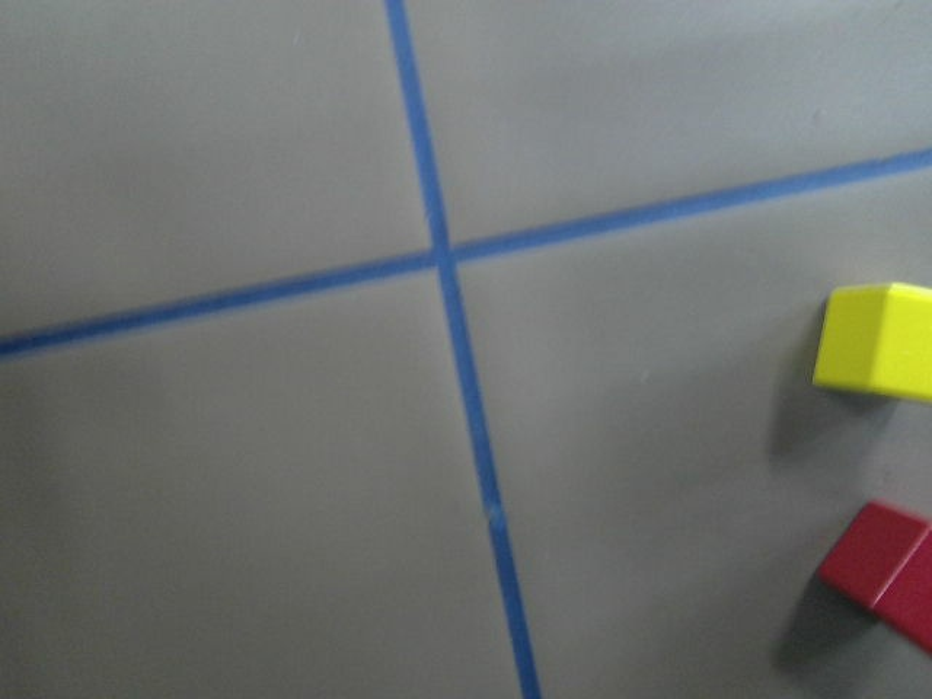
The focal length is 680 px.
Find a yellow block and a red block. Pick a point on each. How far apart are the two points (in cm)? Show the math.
Yellow block: pixel (875, 348), depth ≈ 30.7 cm
Red block: pixel (878, 564), depth ≈ 32.2 cm
Difference across the image ≈ 10.3 cm
Depth difference = 32.2 - 30.7 = 1.5 cm
Total distance = sqrt(difference across the image^2 + depth difference^2) = sqrt(10.3^2 + 1.5^2) = 10.4 cm
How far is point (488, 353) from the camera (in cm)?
34.9
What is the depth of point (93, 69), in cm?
33.9
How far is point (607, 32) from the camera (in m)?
0.348
